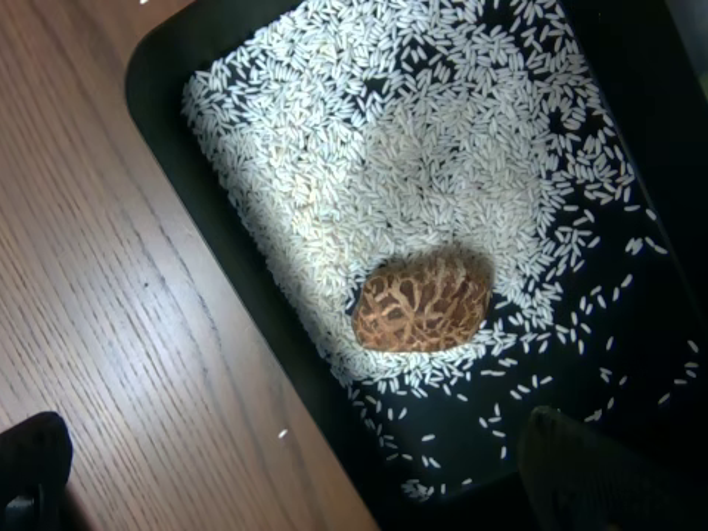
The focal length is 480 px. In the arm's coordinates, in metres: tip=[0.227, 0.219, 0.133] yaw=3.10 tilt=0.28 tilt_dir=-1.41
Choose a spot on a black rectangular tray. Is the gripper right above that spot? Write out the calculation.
Black rectangular tray: at (702, 440)
Where the gripper would land: (310, 285)
Error right in the image ≈ 0.186 m
Error up in the image ≈ -0.068 m
Image right, in the arm's axes = (cos(yaw), sin(yaw)) = (cos(3.10), sin(3.10)) = (-0.999, 0.042)
Image up, in the arm's axes = (-sin(yaw), cos(yaw)) = (-0.042, -0.999)
Move = error right · image right + error up · image up = 0.186 · (-0.999, 0.042) + (-0.068) · (-0.042, -0.999) = (-0.183, 0.076) m
Goal = tip + move = (0.227, 0.219) + (-0.183, 0.076) = (0.044, 0.295) m
Distance to move = √((-0.183)² + 0.076²) = 0.198 m
Lined up (within 0.02 m)? 0.198 ≥ 0.02, so no
